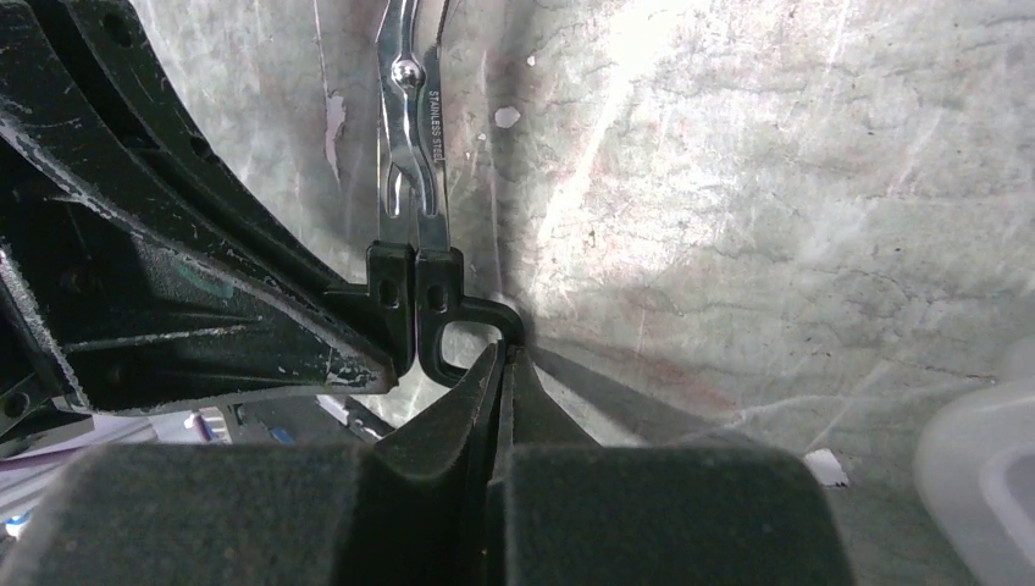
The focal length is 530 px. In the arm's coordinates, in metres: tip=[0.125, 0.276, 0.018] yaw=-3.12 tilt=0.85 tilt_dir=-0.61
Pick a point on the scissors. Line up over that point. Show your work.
Scissors: pixel (415, 275)
Spot straight below the gripper: (527, 346)
Error right in the image ≈ -0.023 m
Error up in the image ≈ 0.022 m
Image right, in the arm's axes = (cos(yaw), sin(yaw)) = (cos(-3.12), sin(-3.12)) = (-1.000, -0.022)
Image up, in the arm's axes = (-sin(yaw), cos(yaw)) = (0.022, -1.000)
Move = error right × image right + error up × image up = -0.023 × (-1.000, -0.022) + 0.022 × (0.022, -1.000) = (0.023, -0.021) m
Target = tip + move = (0.125, 0.276) + (0.023, -0.021) = (0.148, 0.255) m
Distance to move = √(0.023² + (-0.021)²) = 0.031 m
Lined up before the move (within 0.02 m)? 0.031 ≥ 0.02, so no
